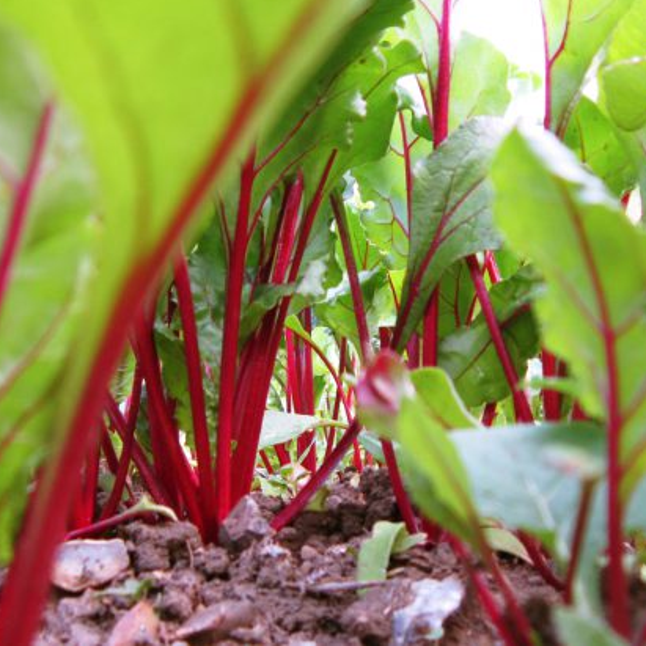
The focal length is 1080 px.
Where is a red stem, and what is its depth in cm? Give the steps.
Pixel: (231, 338)
Endpoints: (219, 511), (250, 153)
Apparent size = sqrt((250 - 219)^2 + (511 - 153)^2) = 359 px
True size ≈ 17.0 cm
Distance from the camera = focal length * true size / apparent size = 1080 * 17.0 / 359 = 51.1 cm
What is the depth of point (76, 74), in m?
0.207
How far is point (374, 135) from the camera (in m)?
0.537
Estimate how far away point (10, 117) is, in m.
0.248
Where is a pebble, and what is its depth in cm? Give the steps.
Pixel: (88, 563)
Endpoints: (52, 576), (126, 554)
Apparent size = sqrt((126 - 52)^2 + (576 - 554)^2) = 77 px
True size ≈ 3.1 cm
Distance from the camera = focal length * true size / apparent size = 1080 * 3.1 / 77 = 43.5 cm
